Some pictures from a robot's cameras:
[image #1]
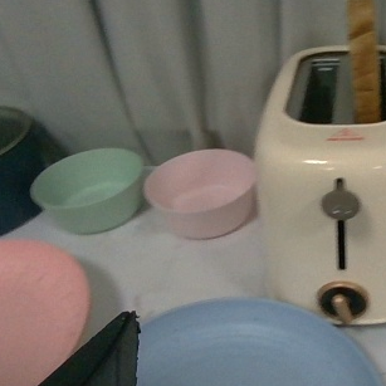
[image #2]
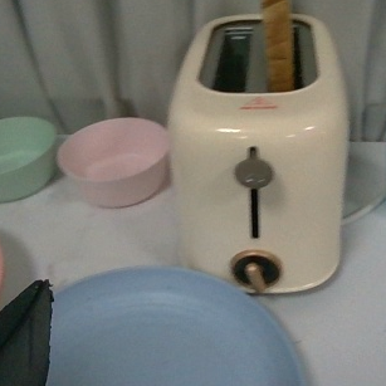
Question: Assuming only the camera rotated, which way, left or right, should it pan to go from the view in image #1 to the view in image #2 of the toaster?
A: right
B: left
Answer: A

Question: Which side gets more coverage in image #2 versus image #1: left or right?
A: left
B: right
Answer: B

